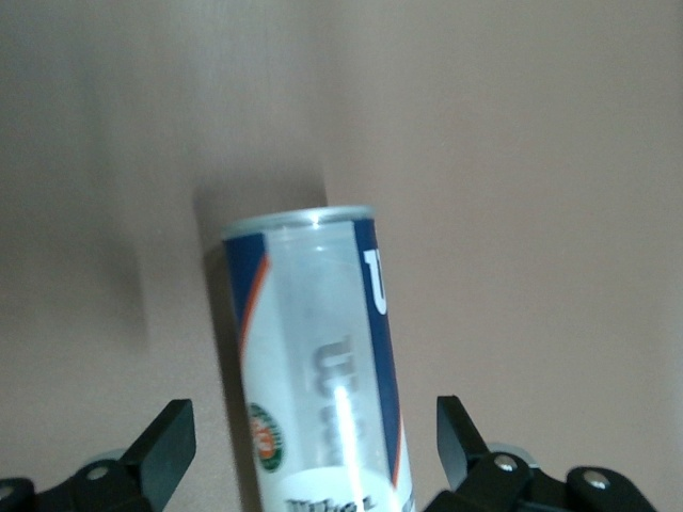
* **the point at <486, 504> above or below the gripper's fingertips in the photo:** below
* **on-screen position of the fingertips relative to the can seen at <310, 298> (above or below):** below
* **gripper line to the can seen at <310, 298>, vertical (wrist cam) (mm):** 42 up
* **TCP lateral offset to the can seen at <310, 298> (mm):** 3 left
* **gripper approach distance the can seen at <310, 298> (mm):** 14
